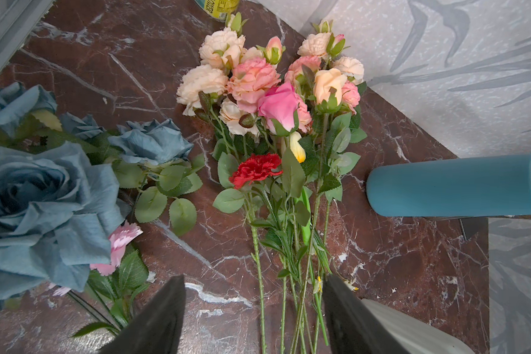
sideways offset the red carnation vs gripper
0.1in to the right.
If I'm looking through this camera, how far away is the red carnation?
Roughly 9.8in.
Would the blue vase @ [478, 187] remain out ahead of the end effector after it moves 10in forward? (yes/no)
No.
The blue vase sits on which side of the fingers, left or right?
Right.
